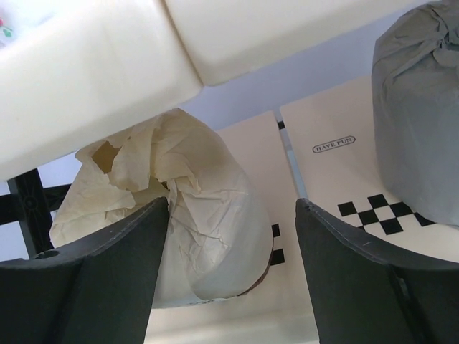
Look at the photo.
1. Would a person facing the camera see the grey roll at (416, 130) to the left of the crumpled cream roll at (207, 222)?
yes
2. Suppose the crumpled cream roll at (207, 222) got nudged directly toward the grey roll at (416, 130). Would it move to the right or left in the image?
right
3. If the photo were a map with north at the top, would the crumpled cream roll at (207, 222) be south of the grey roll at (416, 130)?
yes
